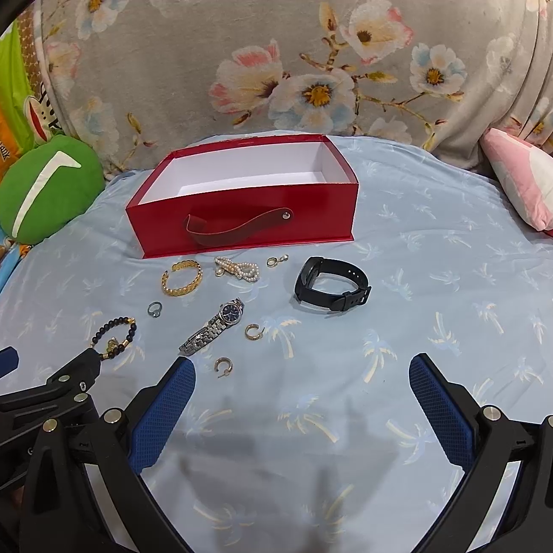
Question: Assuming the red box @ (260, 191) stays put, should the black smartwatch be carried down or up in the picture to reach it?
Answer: Up

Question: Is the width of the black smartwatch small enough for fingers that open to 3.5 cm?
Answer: No

